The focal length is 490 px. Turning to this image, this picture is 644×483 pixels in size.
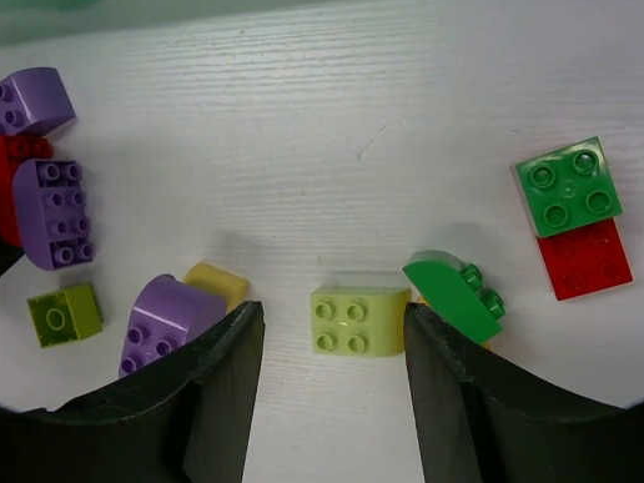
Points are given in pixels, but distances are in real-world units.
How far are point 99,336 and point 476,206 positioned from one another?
0.241 meters

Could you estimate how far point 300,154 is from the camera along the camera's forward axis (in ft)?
0.844

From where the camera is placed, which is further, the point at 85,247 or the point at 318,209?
the point at 85,247

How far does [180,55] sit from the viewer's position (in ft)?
0.887

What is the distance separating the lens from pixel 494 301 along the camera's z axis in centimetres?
22.1

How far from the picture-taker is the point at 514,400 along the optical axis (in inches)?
2.90

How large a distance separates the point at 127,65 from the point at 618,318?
0.945ft

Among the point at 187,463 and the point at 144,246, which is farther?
the point at 144,246

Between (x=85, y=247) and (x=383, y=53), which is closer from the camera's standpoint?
(x=383, y=53)

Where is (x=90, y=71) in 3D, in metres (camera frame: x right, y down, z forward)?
(-0.135, -0.099, 0.288)

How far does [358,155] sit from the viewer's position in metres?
0.248

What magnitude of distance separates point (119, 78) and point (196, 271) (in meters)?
0.120

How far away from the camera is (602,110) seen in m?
0.213

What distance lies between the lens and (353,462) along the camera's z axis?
272mm

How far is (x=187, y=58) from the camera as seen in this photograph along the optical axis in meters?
0.269

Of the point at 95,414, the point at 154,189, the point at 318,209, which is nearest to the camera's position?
the point at 95,414

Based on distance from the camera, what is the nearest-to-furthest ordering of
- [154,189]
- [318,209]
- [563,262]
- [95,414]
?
[95,414]
[563,262]
[318,209]
[154,189]

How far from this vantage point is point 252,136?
264 millimetres

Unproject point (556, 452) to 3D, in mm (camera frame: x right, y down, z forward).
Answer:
(23, 21, 48)

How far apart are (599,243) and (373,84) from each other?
0.414 ft

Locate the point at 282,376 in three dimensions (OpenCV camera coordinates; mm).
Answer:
(-22, 76, 278)

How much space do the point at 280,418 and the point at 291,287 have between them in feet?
0.256

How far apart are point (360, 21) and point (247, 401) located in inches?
7.45
